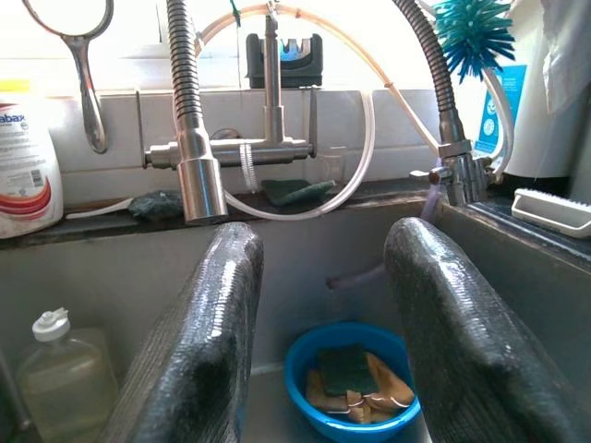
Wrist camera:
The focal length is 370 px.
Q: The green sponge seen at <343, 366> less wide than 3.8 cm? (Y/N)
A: N
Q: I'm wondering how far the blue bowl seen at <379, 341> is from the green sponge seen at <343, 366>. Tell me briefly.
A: About 5.6 cm.
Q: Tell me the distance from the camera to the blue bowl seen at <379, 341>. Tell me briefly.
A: Looks like 46.5 cm.
